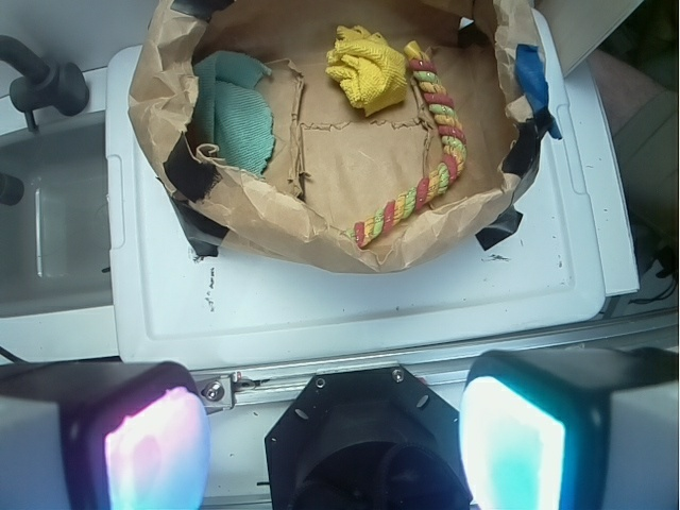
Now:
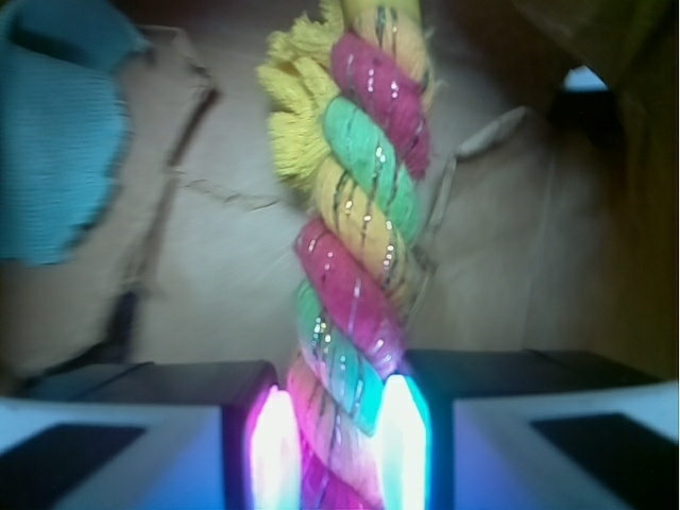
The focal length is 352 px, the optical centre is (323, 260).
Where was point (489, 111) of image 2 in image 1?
[428, 53]
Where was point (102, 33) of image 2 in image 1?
[248, 71]
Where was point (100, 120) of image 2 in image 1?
[260, 110]
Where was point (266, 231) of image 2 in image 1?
[349, 136]
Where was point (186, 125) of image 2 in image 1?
[298, 102]
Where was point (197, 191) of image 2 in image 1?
[313, 129]
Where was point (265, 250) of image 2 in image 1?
[352, 144]
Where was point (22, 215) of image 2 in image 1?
[240, 160]
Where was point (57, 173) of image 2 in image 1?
[252, 137]
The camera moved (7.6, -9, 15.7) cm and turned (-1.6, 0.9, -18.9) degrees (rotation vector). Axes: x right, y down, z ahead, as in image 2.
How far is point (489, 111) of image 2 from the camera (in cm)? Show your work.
Match in image 1: (428, 53)
Lens distortion: too large to triangulate
Depth by eye: about 14.1 cm
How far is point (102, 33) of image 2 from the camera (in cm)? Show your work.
Match in image 1: (248, 71)
Lens distortion: too large to triangulate
Depth by eye: about 12.8 cm
